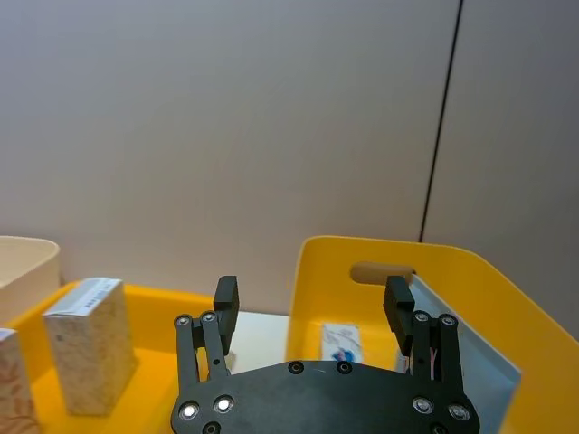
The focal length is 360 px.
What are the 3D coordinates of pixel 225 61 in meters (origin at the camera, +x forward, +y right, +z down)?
(0.383, -0.071, -0.169)

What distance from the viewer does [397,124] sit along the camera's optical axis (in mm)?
392

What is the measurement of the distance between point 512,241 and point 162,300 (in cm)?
40.4

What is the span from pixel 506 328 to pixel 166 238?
0.390m

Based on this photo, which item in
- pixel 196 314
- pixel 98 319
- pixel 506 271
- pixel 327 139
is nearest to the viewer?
pixel 98 319

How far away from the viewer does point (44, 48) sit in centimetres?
39.2

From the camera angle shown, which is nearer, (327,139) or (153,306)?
(153,306)

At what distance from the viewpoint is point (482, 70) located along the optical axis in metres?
0.369

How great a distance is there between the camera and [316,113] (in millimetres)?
394

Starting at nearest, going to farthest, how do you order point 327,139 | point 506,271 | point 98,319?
point 98,319
point 327,139
point 506,271

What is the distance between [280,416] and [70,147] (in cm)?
43.7

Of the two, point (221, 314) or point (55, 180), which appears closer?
point (221, 314)

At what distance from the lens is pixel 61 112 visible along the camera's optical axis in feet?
1.353

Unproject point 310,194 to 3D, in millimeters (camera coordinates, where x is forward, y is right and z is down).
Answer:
(422, 23, -26)

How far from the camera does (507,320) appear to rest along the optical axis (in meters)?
0.335

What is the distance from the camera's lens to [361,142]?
40.0cm

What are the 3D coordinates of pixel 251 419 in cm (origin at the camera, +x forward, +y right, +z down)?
(10.5, -1.2, 6.1)

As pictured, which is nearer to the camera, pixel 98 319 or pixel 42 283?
pixel 98 319

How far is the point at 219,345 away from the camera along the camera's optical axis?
13.7cm

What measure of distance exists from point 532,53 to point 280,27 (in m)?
0.260

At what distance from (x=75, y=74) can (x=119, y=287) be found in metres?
0.254

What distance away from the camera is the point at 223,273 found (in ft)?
1.513

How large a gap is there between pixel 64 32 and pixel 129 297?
11.71 inches
